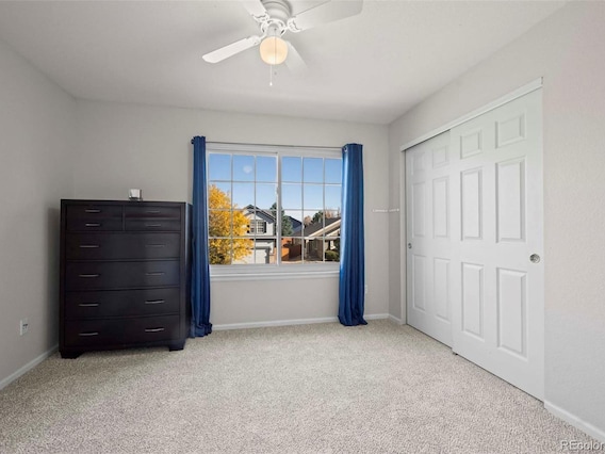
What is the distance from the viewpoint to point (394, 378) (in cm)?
246

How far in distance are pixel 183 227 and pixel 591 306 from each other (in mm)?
3011

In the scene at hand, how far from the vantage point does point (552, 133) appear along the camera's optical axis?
2.07 meters

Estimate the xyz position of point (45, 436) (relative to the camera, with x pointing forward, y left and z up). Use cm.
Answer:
(169, 142, -115)

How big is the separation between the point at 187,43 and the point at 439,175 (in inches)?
101

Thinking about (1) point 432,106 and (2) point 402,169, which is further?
(2) point 402,169

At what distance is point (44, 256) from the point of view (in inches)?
107

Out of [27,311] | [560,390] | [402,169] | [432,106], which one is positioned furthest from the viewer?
[402,169]

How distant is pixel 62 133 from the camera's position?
2974 millimetres

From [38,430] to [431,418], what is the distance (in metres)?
2.29

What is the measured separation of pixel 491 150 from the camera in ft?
8.45

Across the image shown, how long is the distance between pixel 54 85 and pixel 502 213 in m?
4.02

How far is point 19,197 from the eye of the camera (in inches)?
94.1

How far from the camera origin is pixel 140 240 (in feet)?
9.45

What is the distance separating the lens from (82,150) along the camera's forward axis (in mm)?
3242

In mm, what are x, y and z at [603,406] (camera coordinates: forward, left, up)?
(1775, -1604, -960)

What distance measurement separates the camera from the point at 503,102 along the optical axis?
2.44 meters

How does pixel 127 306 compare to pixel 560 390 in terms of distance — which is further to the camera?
pixel 127 306

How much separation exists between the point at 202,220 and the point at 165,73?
1.45m

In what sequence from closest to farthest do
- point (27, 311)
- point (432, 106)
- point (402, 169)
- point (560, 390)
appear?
point (560, 390), point (27, 311), point (432, 106), point (402, 169)

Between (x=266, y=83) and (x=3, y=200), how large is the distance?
7.49 feet

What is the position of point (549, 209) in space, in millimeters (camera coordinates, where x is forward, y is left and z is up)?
(2086, -1556, 111)

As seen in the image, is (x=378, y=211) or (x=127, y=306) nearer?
(x=127, y=306)
